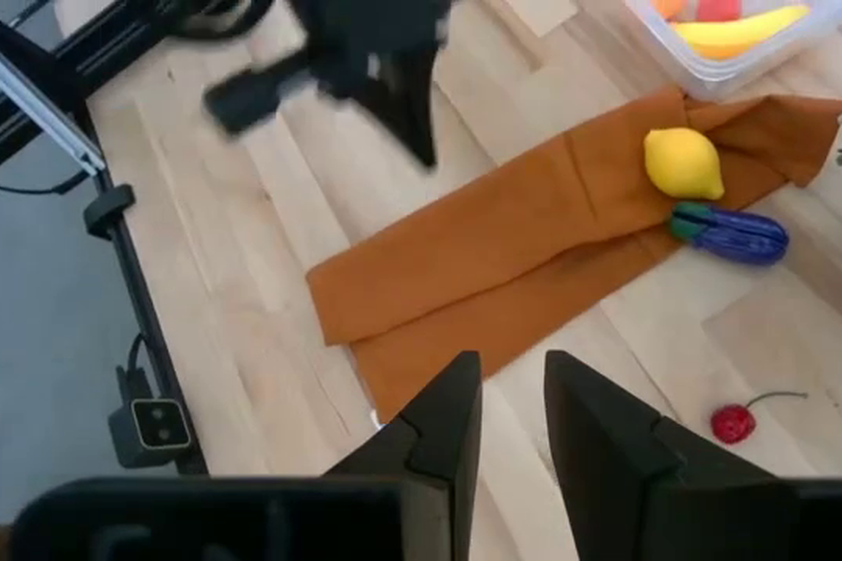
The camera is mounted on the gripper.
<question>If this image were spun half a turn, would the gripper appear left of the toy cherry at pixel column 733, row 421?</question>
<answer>no</answer>
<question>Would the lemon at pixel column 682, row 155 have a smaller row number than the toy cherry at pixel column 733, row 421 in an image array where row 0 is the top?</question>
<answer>yes</answer>
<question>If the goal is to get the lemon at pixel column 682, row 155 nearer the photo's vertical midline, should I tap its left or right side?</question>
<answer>right</answer>
